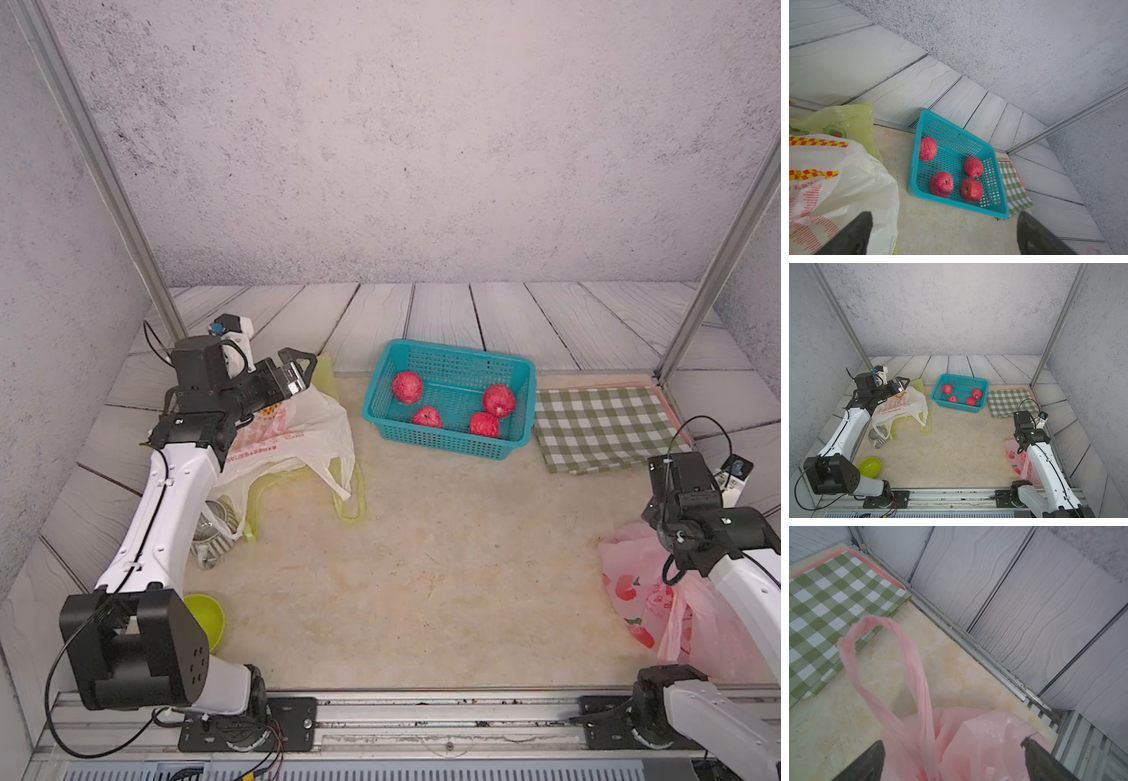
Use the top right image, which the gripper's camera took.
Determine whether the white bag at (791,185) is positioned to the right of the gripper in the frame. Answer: Nope
